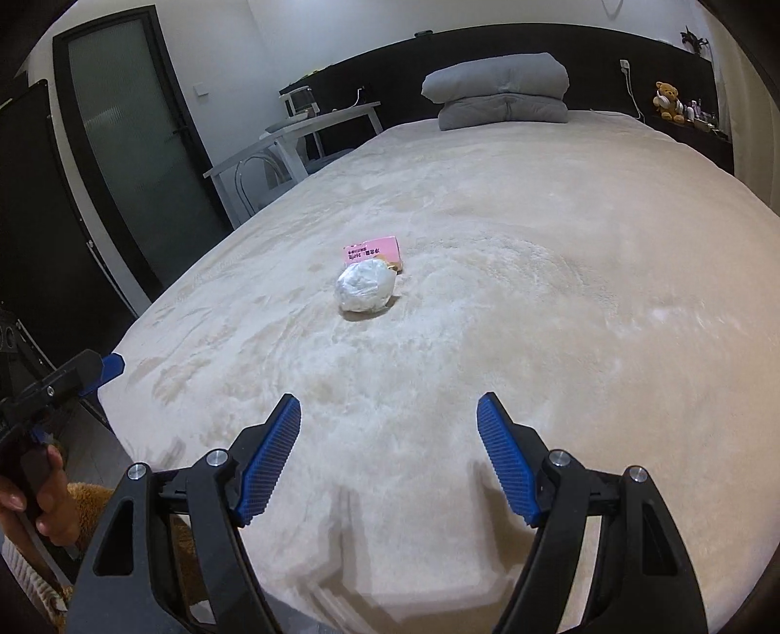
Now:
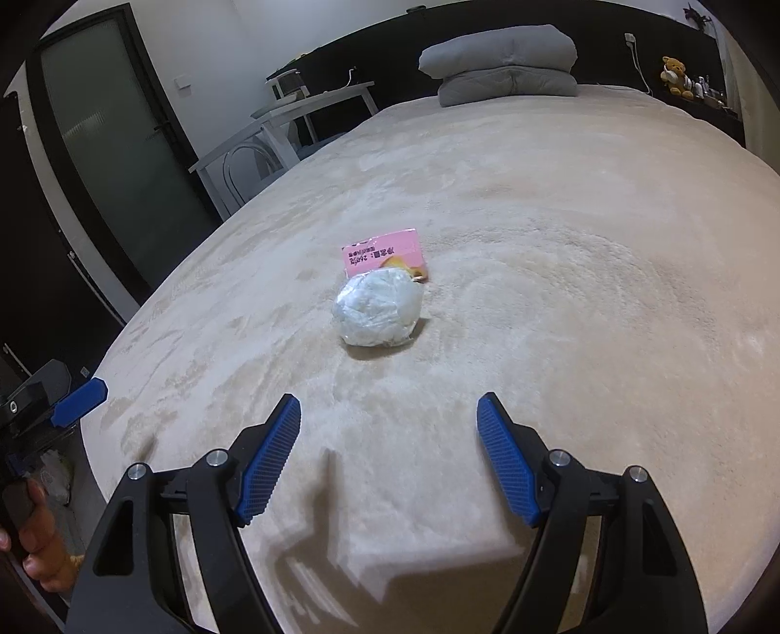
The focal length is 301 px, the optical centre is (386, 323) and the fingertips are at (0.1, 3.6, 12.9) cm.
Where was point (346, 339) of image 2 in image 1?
[343, 305]
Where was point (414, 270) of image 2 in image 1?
[392, 264]
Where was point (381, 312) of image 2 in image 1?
[367, 287]
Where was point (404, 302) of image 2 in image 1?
[382, 281]
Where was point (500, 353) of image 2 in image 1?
[442, 314]
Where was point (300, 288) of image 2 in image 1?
[310, 277]
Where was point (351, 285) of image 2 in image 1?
[348, 269]
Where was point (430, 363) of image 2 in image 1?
[398, 321]
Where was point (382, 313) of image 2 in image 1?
[367, 287]
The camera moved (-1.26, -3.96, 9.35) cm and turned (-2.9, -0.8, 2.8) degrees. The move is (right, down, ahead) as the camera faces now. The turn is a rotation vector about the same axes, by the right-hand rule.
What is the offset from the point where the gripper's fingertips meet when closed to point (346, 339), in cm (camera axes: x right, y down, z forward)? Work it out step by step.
In image 1: (343, 305)
Lens distortion: small
With the camera's turn undone = (343, 305) rotated by (2.9, 0.8, -2.8) degrees = (346, 292)
Disparity in y = 292 − 339 = -47 px
Pixels from centre = 292 − 323 = -31 px
Depth = (focal length × move down − pixels from centre × move ahead) / disparity = (301 × (-3.96) − (-31) × 9.35) / (-47) = (-1191.96 − (-289.85)) / (-47) = -902.11 / (-47) = 19.2 cm
Right of the camera = (x − centre x) × depth / focal length = (346 − 386) × 19.2 / 301 = -2.6 cm
Down from the camera = (y − centre y) × depth / focal length = (339 − 323) × 19.2 / 301 = 1.0 cm
From the fingertips = (right, down, depth) − fingertips = (-2.6, 1.0, 19.2) − (0.1, 3.6, 12.9) = (-2.7, -2.6, 6.3) cm
Would closing now pinch that exact spot? no
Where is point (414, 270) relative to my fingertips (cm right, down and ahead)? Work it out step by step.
In image 1: (392, 264)
Lens distortion: small
With the camera's turn undone = (392, 264) rotated by (2.9, 0.8, -2.8) degrees = (393, 248)
Disparity in y = 248 − 270 = -22 px
Pixels from centre = 248 − 323 = -75 px
Depth = (focal length × move down − pixels from centre × move ahead) / disparity = (301 × (-3.96) − (-75) × 9.35) / (-22) = (-1191.96 − (-701.25)) / (-22) = -490.71 / (-22) = 22.3 cm
Right of the camera = (x − centre x) × depth / focal length = (414 − 386) × 22.3 / 301 = 2.1 cm
Down from the camera = (y − centre y) × depth / focal length = (270 − 323) × 22.3 / 301 = -3.9 cm
From the fingertips = (right, down, depth) − fingertips = (2.1, -3.9, 22.3) − (0.1, 3.6, 12.9) = (2.0, -7.5, 9.4) cm
Would closing now pinch that exact spot? no
